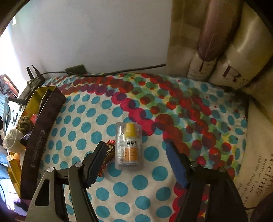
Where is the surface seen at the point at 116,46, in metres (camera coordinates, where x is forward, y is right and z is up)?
(0.215, -0.050, 0.172)

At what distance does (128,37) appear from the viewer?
0.19 meters

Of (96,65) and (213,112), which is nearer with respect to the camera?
(213,112)

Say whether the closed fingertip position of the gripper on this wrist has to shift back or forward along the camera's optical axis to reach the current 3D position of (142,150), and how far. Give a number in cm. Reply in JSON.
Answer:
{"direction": "forward", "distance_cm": 3.1}

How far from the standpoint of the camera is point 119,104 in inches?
8.42

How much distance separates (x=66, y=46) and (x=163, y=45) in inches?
11.21

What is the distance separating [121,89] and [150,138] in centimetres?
13.0

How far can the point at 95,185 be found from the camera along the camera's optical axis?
0.14 meters

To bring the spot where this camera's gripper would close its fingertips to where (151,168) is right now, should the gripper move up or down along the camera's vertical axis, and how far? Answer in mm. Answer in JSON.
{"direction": "down", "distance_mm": 43}

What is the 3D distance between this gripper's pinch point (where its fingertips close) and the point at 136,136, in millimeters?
24

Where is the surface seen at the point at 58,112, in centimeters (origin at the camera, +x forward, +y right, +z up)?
(22.8, -21.0, 0.9)

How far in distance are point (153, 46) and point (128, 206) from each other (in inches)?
12.16

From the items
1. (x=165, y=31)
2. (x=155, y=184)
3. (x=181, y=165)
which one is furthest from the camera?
(x=165, y=31)

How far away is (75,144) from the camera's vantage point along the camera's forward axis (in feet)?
0.59

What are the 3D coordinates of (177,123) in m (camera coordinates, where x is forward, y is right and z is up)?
(0.174, 0.073, -0.014)

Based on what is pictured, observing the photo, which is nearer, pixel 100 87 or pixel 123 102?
pixel 123 102

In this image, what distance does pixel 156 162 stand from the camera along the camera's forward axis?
0.15 m

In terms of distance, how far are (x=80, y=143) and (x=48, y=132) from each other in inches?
4.60

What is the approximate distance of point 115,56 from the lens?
9.54 inches

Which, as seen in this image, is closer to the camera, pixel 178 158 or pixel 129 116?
pixel 178 158

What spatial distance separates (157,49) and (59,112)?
29.4 cm

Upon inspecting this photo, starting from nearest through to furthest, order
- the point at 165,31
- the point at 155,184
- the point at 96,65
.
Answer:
the point at 155,184, the point at 165,31, the point at 96,65

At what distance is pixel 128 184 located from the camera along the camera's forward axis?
136 mm

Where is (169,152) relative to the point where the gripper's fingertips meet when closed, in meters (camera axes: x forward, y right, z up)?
(-0.028, 0.034, -0.001)

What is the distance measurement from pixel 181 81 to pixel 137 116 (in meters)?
0.13

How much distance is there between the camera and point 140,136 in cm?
16.4

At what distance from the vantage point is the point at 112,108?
0.21 metres
